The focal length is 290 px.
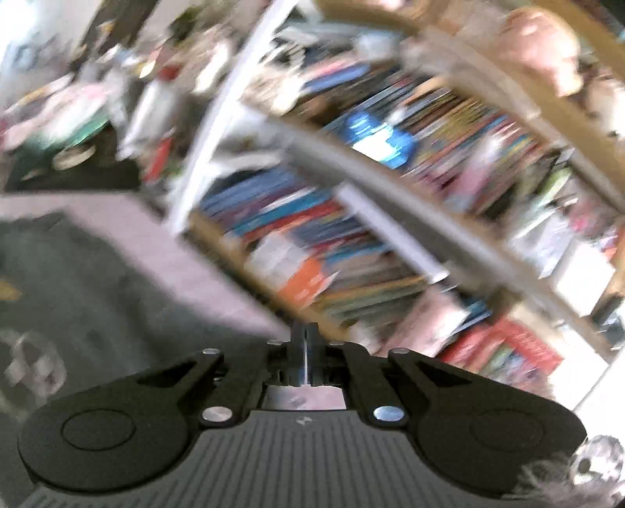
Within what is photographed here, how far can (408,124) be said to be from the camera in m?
0.467

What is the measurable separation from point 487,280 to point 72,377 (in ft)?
2.311

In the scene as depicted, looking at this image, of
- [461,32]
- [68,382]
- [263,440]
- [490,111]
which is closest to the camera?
[263,440]

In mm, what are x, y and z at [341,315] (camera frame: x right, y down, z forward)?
(74, 104, 545)

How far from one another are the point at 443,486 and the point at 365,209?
0.400 metres

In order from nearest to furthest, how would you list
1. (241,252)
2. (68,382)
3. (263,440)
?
(263,440), (68,382), (241,252)

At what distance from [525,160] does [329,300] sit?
1.503ft

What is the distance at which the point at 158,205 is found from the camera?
0.684 m

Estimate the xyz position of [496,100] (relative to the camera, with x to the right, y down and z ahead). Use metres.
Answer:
(0.334, -0.276, 0.364)

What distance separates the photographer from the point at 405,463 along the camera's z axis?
0.133 ft

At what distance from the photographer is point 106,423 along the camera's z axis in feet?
0.146

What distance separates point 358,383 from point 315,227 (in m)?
0.502

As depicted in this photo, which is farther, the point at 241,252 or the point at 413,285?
the point at 241,252

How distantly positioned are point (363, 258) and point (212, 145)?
37.7 cm

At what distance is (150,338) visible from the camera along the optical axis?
0.946 feet

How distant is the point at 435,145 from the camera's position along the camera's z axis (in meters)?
0.451

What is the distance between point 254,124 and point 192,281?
1.388 ft

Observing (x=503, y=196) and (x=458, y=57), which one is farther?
(x=503, y=196)

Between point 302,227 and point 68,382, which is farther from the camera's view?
point 302,227

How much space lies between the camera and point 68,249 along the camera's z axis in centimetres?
31.7

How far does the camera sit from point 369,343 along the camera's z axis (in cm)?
47.8

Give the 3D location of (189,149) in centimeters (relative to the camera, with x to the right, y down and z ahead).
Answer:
(-34.2, -33.7, 79.5)

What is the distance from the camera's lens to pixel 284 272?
53.2 cm
